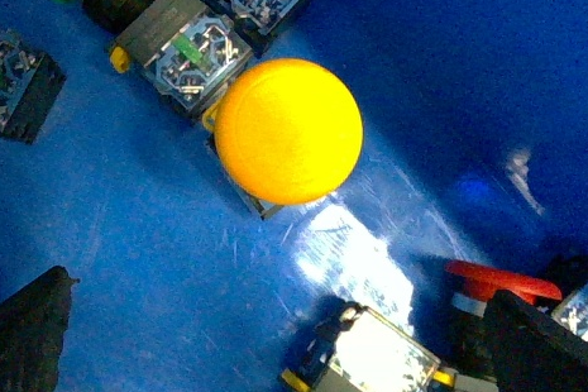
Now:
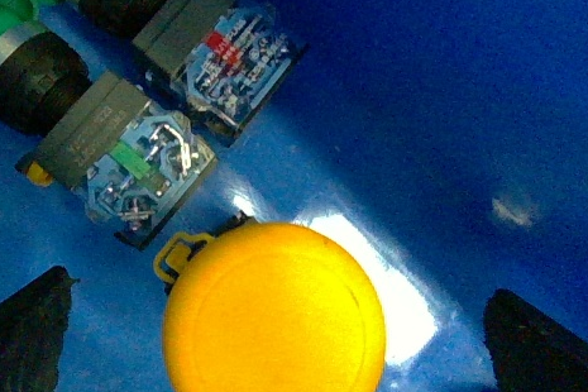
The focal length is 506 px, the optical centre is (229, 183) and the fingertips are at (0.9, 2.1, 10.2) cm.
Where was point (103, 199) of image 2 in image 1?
[166, 76]
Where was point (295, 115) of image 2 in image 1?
[315, 37]
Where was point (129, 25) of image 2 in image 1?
out of view
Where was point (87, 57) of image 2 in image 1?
out of view
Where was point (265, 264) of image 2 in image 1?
[284, 78]
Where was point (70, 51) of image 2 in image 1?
out of view
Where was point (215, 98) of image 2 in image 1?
[253, 8]
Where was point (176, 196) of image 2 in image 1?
[219, 77]
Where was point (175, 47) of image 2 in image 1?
out of view
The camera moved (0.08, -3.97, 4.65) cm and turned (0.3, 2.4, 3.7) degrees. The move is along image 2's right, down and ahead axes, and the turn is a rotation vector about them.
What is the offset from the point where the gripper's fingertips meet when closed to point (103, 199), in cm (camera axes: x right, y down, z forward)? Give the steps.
Match in image 1: (166, 76)
Lens distortion: small
With the camera's turn undone = (166, 76) rotated by (-0.3, -2.4, -3.7) degrees = (138, 83)
Shift in y = 83 − 199 = -116 px
Pixels from centre = 83 − 183 = -100 px
Depth = (focal length × move down − pixels from centre × move ahead) ÷ shift = (506 × (-3.97) − (-100) × 4.65) ÷ (-116) = (-2008.82 − (-465)) ÷ (-116) = -1543.82 ÷ (-116) = 13.3 cm
Right of the camera = (x − centre x) × depth ÷ focal length = (103 − 229) × 13.3 ÷ 506 = -3.3 cm
Down from the camera = (y − centre y) × depth ÷ focal length = (199 − 183) × 13.3 ÷ 506 = 0.4 cm
Offset = (right, down, depth) − fingertips = (-3.3, 0.4, 13.3) − (0.9, 2.1, 10.2) = (-4.2, -1.7, 3.1) cm
Between the fingers? no
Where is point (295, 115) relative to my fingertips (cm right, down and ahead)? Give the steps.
Match in image 1: (315, 37)
Lens distortion: small
With the camera's turn undone = (315, 37) rotated by (-0.3, -2.4, -3.7) degrees = (284, 36)
Shift in y = 36 − 115 = -79 px
Pixels from centre = 36 − 183 = -147 px
Depth = (focal length × move down − pixels from centre × move ahead) ÷ shift = (506 × (-3.97) − (-147) × 4.65) ÷ (-79) = (-2008.82 − (-683.55)) ÷ (-79) = -1325.27 ÷ (-79) = 16.8 cm
Right of the camera = (x − centre x) × depth ÷ focal length = (295 − 229) × 16.8 ÷ 506 = 2.2 cm
Down from the camera = (y − centre y) × depth ÷ focal length = (115 − 183) × 16.8 ÷ 506 = -2.3 cm
Offset = (right, down, depth) − fingertips = (2.2, -2.3, 16.8) − (0.9, 2.1, 10.2) = (1.3, -4.4, 6.6) cm
Between the fingers? no
